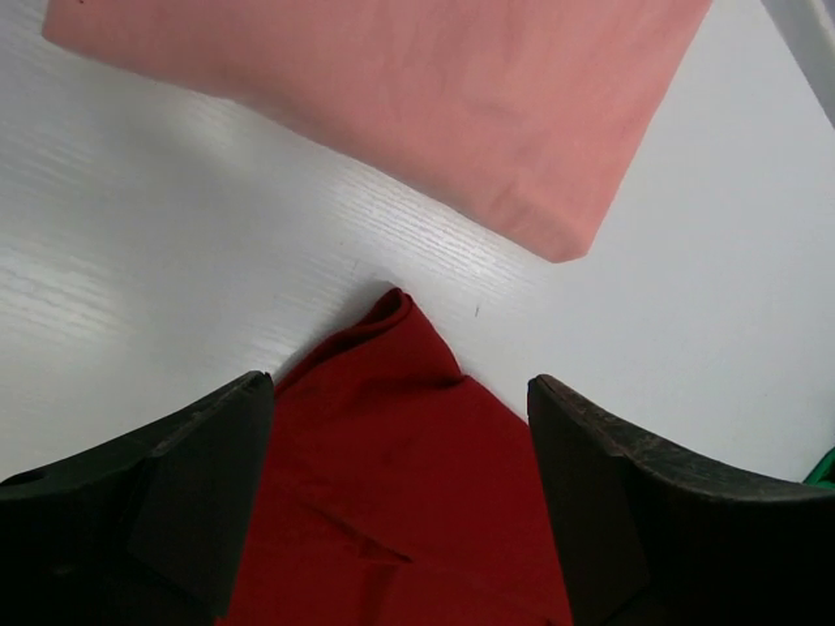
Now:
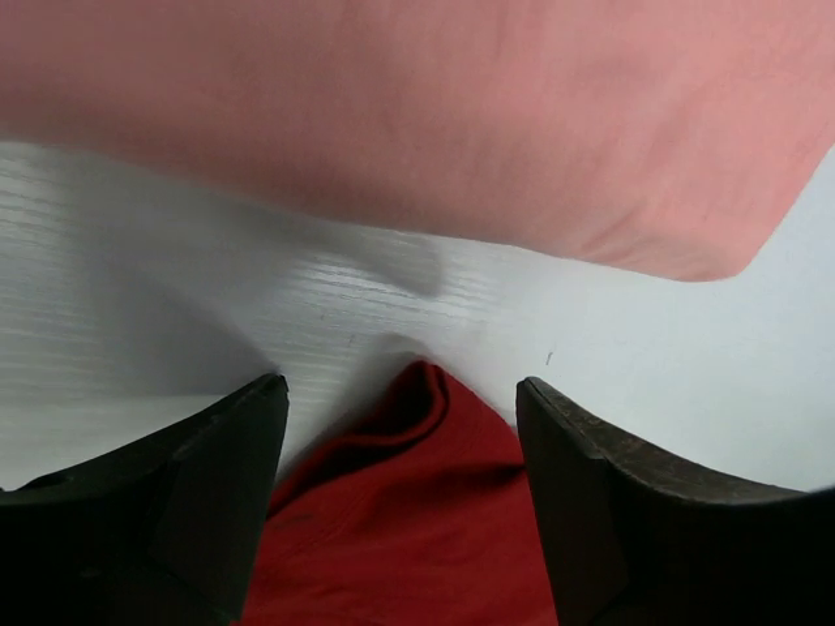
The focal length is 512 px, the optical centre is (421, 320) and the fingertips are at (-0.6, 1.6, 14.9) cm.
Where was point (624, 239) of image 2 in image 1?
[510, 207]
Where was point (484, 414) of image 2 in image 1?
[434, 335]
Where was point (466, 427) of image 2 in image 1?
[418, 341]
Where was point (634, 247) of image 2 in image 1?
[517, 216]
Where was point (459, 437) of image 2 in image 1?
[413, 349]
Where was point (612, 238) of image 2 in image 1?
[503, 204]
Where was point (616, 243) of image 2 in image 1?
[506, 210]
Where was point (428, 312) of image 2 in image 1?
[402, 255]
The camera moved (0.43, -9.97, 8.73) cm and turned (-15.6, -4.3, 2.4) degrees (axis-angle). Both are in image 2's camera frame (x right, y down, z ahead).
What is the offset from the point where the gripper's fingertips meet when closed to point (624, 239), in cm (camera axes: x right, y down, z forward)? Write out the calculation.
Match in image 1: (510, 207)
Lens distortion: small
With the camera's turn undone = (510, 207) rotated by (15.6, 4.3, -2.4) degrees = (554, 39)
Parallax in y = 39 - 239 = -200 px
Pixels from centre = 39 - 320 = -281 px
Depth = (focal length * move down - pixels from centre * move ahead) / parallax = (512 * (-9.97) - (-281) * 8.73) / (-200) = (-5104.64 - (-2453.13)) / (-200) = -2651.51 / (-200) = 13.3 cm
Right of the camera = (x - centre x) * depth / focal length = (624 - 421) * 13.3 / 512 = 5.3 cm
Down from the camera = (y - centre y) * depth / focal length = (239 - 320) * 13.3 / 512 = -2.1 cm
Offset = (right, down, depth) - fingertips = (5.3, -2.1, 13.3) - (-0.6, 1.6, 14.9) = (5.9, -3.7, -1.6) cm
Would the fingertips close on that exact spot? no
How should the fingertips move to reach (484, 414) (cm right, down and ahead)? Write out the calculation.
Match in image 1: (434, 335)
Lens distortion: small
With the camera's turn undone = (434, 335) rotated by (15.6, 4.3, -2.4) degrees = (471, 191)
Parallax in y = 191 - 414 = -223 px
Pixels from centre = 191 - 320 = -129 px
Depth = (focal length * move down - pixels from centre * move ahead) / parallax = (512 * (-9.97) - (-129) * 8.73) / (-223) = (-5104.64 - (-1126.17)) / (-223) = -3978.47 / (-223) = 17.8 cm
Right of the camera = (x - centre x) * depth / focal length = (484 - 421) * 17.8 / 512 = 2.2 cm
Down from the camera = (y - centre y) * depth / focal length = (414 - 320) * 17.8 / 512 = 3.3 cm
Offset = (right, down, depth) - fingertips = (2.2, 3.3, 17.8) - (-0.6, 1.6, 14.9) = (2.8, 1.7, 2.9) cm
Would the fingertips close on that exact spot? no
